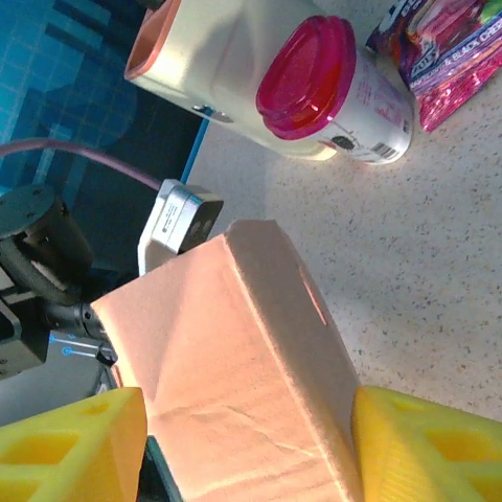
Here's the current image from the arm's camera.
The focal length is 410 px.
If the end effector travels 0.14 m straight along where it's pointed, does it stop short of the cream holder at <204, 53>? Answer yes or no. Answer: yes
how far to the candy bag at <460, 42> from gripper tips in each direction
(Unit: meters) Roughly is fine. Answer: right 0.15; up 0.08; forward 0.25
Does the pink-lidded cup at <323, 89> lie closer than 0.4 m to the tips of the claw? Answer yes or no. Answer: yes
I'd like to know the vertical offset, gripper frame, from my fingers' line to the cream holder at <204, 53>. (Unit: meters) Roughly is fine. Answer: up 0.07
